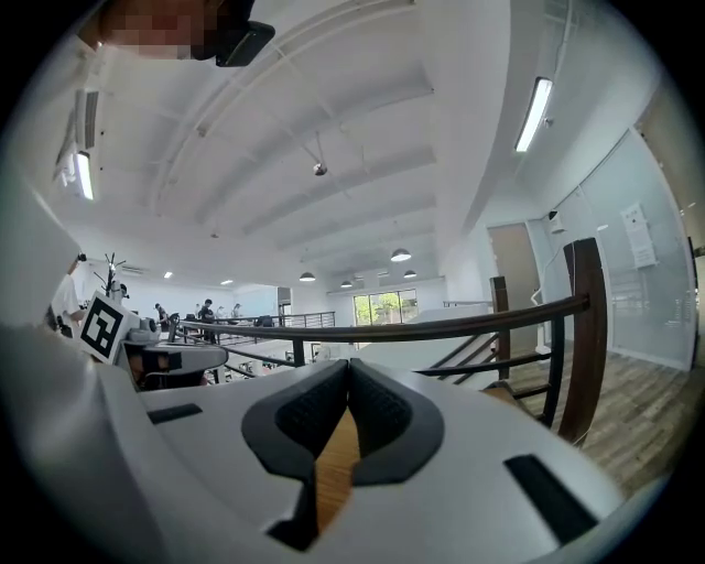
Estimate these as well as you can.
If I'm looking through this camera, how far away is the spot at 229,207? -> 3.62 m
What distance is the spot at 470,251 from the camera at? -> 2.97 m
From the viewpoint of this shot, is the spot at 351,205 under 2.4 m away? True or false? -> false
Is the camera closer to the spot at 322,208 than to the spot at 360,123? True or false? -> false
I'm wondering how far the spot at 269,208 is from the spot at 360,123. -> 3.17 m
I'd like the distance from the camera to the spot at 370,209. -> 4.53 m
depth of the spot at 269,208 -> 4.09 m
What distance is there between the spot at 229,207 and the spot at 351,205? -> 3.29 m
